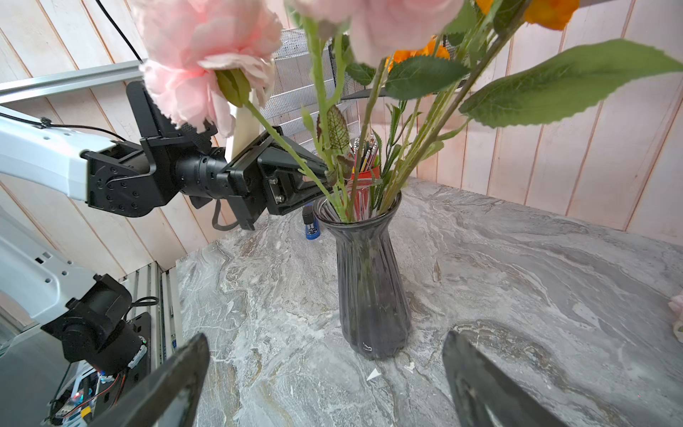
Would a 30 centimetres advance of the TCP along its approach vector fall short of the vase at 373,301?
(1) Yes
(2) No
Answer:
(2) No
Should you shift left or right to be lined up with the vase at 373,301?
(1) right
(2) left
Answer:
(1) right
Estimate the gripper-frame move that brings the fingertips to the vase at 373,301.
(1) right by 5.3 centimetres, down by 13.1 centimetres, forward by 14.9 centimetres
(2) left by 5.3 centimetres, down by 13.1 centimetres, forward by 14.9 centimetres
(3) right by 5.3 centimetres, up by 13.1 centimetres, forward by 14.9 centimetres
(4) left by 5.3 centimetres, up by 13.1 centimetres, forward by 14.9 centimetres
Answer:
(1) right by 5.3 centimetres, down by 13.1 centimetres, forward by 14.9 centimetres
